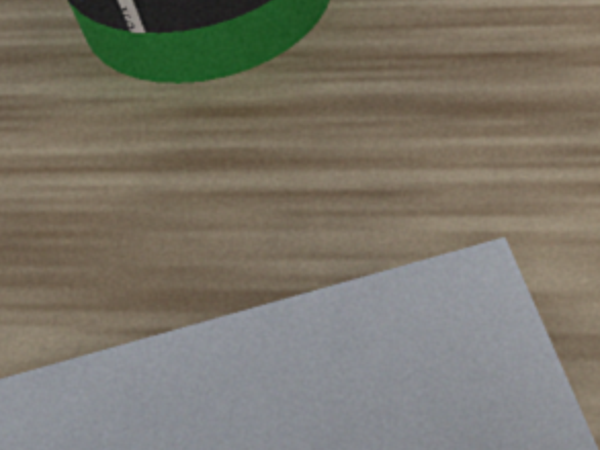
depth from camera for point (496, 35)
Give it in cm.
I'd say 22.4 centimeters.
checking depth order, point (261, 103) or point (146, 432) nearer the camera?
Point (146, 432), I think.
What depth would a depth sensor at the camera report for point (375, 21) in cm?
I'd say 23.5 centimeters.
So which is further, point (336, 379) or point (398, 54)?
I'd go with point (398, 54).
